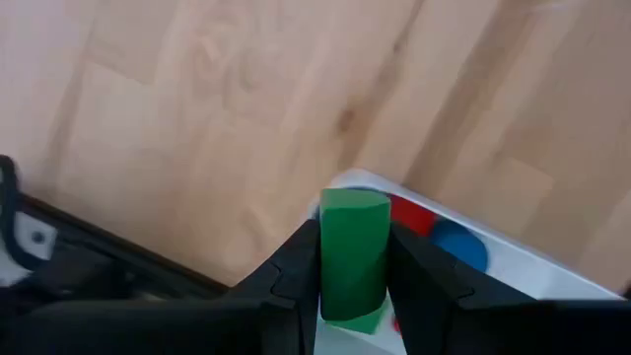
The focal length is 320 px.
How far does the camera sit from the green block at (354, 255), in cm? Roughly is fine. 9 cm
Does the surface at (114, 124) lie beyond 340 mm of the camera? No
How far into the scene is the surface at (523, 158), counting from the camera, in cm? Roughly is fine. 22 cm
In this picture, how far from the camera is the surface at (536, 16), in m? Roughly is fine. 0.19 m
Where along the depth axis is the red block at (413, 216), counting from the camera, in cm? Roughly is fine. 21 cm
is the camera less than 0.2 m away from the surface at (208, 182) No
